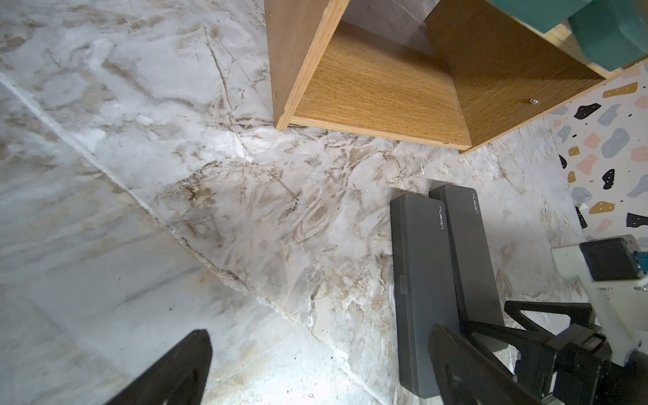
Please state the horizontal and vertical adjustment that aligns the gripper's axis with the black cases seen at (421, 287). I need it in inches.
right: 4.3 in, down: 3.6 in
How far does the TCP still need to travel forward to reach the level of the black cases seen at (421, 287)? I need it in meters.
0.122 m
